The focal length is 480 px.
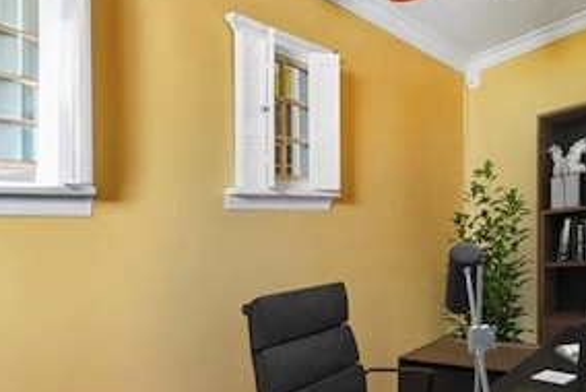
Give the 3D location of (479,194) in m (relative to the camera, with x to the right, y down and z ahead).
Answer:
(1.56, 0.00, 3.84)

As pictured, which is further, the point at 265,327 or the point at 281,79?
the point at 281,79

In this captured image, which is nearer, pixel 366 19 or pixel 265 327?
pixel 265 327

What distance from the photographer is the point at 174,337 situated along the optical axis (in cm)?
198

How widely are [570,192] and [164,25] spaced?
271cm

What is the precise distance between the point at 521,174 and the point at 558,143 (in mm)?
389

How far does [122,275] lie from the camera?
186 centimetres

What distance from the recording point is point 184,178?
6.82ft

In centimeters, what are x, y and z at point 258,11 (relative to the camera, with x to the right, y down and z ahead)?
(-14, -87, 242)

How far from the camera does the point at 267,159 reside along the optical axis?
231cm

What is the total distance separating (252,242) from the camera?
91.1 inches

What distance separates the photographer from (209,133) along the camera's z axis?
2172 millimetres

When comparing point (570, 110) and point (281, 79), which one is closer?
point (281, 79)

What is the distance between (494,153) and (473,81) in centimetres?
66

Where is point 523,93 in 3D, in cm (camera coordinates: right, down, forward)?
(185, -81, 371)

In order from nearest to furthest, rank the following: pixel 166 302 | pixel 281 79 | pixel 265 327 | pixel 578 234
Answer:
pixel 265 327 < pixel 166 302 < pixel 281 79 < pixel 578 234

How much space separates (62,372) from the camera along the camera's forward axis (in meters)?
1.68

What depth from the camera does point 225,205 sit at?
222cm

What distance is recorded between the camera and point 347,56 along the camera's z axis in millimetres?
2938

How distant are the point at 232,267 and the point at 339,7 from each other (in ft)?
5.43

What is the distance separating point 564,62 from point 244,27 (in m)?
2.56

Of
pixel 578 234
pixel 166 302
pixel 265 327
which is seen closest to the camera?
pixel 265 327

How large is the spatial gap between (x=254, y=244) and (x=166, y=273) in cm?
47
